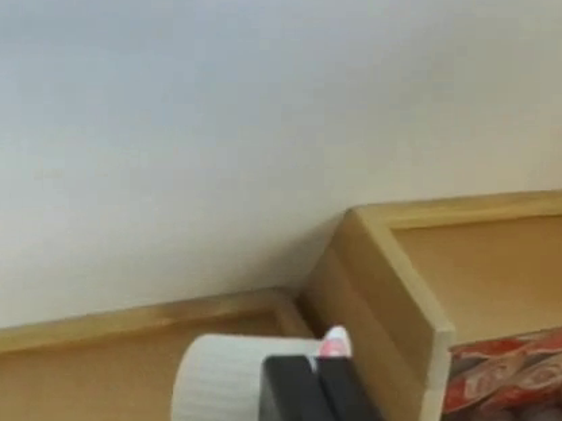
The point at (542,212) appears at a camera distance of 35.8 centimeters.
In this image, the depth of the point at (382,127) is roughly 28.6 centimeters.
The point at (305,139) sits 27.4 centimeters from the camera.
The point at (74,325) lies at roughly 28.1 centimeters from the camera.
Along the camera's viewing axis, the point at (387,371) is 29.4 centimeters out.
